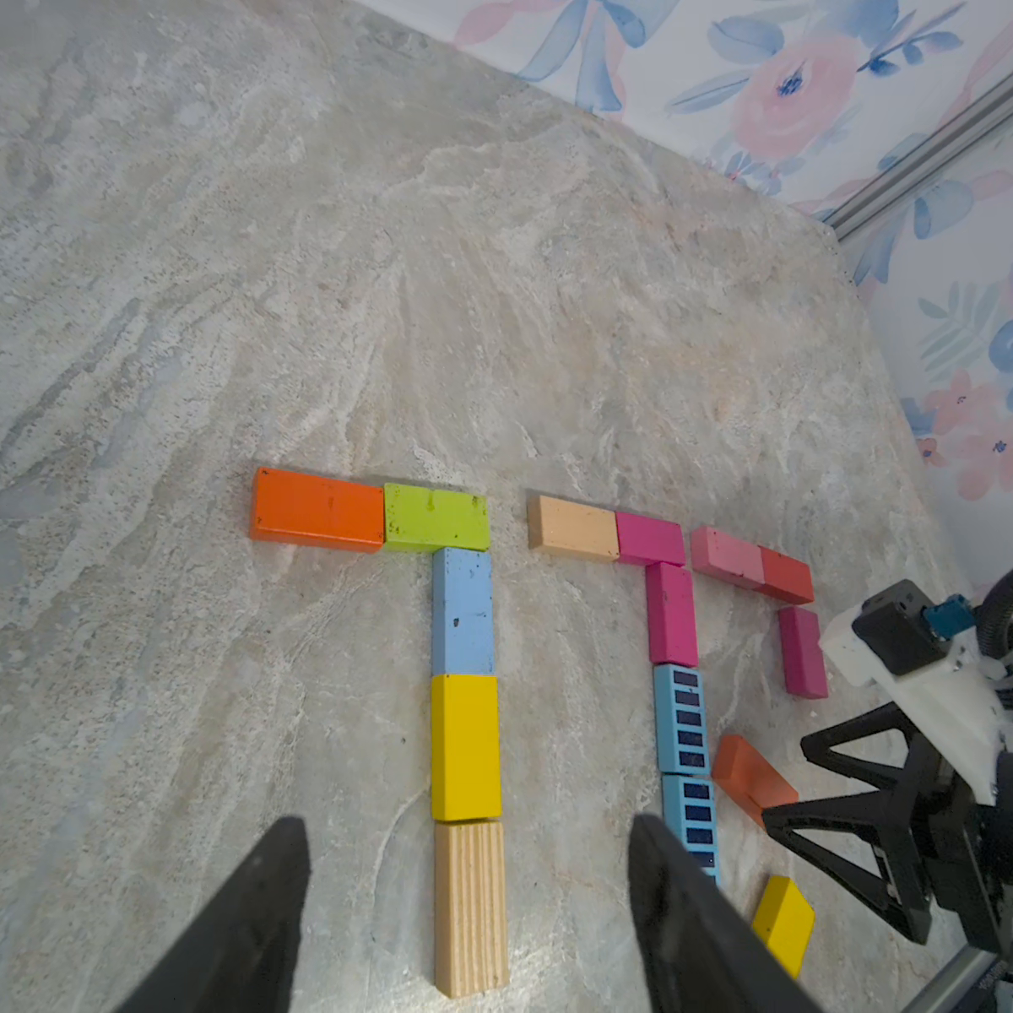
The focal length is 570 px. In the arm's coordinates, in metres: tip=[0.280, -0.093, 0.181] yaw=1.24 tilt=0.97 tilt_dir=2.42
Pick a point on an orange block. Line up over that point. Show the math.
Orange block: pixel (306, 508)
Going straight down, the gripper lands at: (271, 799)
Offset right in the image ≈ -0.003 m
Offset up in the image ≈ 0.116 m
Image right, in the arm's axes = (cos(yaw), sin(yaw)) = (cos(1.24), sin(1.24)) = (0.325, 0.946)
Image up, in the arm's axes = (-sin(yaw), cos(yaw)) = (-0.946, 0.325)
Move = offset right × image right + offset up × image up = -0.003 × (0.325, 0.946) + 0.116 × (-0.946, 0.325) = (-0.111, 0.035) m
Goal = tip + move = (0.280, -0.093) + (-0.111, 0.035) = (0.169, -0.058) m
Length of the move = √((-0.111)² + 0.035²) = 0.116 m
Lined up before moving (within 0.02 m)? 0.116 ≥ 0.02, so no
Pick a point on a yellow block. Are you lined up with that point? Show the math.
Yellow block: pixel (463, 694)
Going straight down, the gripper lands at: (271, 799)
Offset right in the image ≈ 0.082 m
Offset up in the image ≈ 0.042 m
Image right, in the arm's axes = (cos(yaw), sin(yaw)) = (cos(1.24), sin(1.24)) = (0.325, 0.946)
Image up, in the arm's axes = (-sin(yaw), cos(yaw)) = (-0.946, 0.325)
Move = offset right × image right + offset up × image up = 0.082 × (0.325, 0.946) + 0.042 × (-0.946, 0.325) = (-0.013, 0.091) m
Goal = tip + move = (0.280, -0.093) + (-0.013, 0.091) = (0.267, -0.002) m
Length of the move = √((-0.013)² + 0.091²) = 0.092 m
Lined up (within 0.02 m)? 0.092 ≥ 0.02, so no
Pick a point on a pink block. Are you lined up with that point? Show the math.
Pink block: pixel (671, 606)
Going straight down, the gripper lands at: (271, 799)
Offset right in the image ≈ 0.234 m
Offset up in the image ≈ 0.101 m
Image right, in the arm's axes = (cos(yaw), sin(yaw)) = (cos(1.24), sin(1.24)) = (0.325, 0.946)
Image up, in the arm's axes = (-sin(yaw), cos(yaw)) = (-0.946, 0.325)
Move = offset right × image right + offset up × image up = 0.234 × (0.325, 0.946) + 0.101 × (-0.946, 0.325) = (-0.019, 0.254) m
Goal = tip + move = (0.280, -0.093) + (-0.019, 0.254) = (0.261, 0.161) m
Length of the move = √((-0.019)² + 0.254²) = 0.255 m
Lined up (within 0.02 m)? 0.255 ≥ 0.02, so no
